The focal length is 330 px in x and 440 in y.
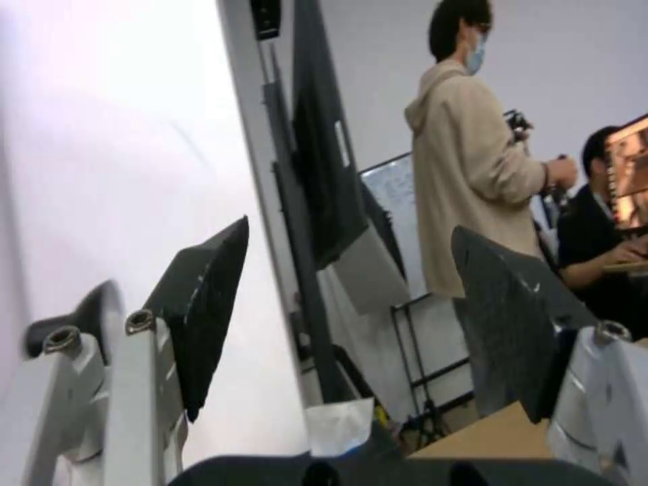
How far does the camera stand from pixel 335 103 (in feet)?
2.492

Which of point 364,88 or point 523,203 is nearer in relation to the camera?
point 523,203

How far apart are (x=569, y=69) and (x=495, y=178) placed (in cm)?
282.4

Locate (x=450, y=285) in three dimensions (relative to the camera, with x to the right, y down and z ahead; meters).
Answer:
(0.503, 0.122, 1.294)

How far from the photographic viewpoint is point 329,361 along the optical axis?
893mm

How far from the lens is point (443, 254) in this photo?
1296 mm

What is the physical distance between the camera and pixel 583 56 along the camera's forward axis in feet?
10.056

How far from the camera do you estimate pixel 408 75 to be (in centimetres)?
328.4

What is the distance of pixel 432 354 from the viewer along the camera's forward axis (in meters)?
2.896

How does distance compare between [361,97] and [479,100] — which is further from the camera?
[361,97]

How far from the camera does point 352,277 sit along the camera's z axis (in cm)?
208.0

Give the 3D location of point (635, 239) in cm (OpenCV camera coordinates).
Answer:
(140.4, -1.5, 146.0)

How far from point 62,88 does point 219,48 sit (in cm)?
37.6

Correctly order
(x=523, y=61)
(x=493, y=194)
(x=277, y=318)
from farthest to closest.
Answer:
(x=523, y=61) → (x=493, y=194) → (x=277, y=318)

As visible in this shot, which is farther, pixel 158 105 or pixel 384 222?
pixel 384 222

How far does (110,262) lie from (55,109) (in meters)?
0.311

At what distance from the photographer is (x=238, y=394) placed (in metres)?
0.741

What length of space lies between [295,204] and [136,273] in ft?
1.352

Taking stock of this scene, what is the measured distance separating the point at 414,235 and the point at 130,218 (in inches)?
98.55

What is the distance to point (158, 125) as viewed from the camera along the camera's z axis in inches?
31.06

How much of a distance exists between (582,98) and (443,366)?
229.7 cm

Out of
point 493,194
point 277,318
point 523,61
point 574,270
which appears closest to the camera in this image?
point 277,318

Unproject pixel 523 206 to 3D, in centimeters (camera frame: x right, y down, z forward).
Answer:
(71.4, -10.1, 116.2)
